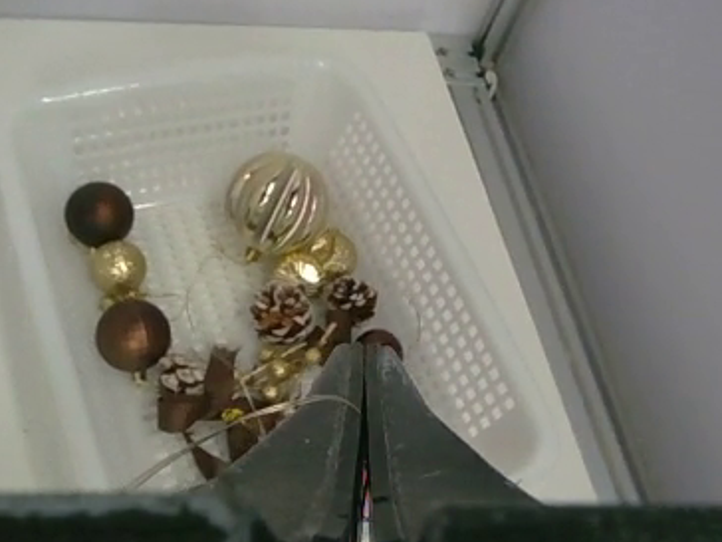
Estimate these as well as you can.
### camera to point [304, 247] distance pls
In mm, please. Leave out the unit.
567

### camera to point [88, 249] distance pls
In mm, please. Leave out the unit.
545

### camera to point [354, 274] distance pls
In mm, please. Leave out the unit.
595

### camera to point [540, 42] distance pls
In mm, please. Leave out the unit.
760

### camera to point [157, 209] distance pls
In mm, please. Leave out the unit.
594

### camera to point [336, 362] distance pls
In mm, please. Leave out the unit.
132

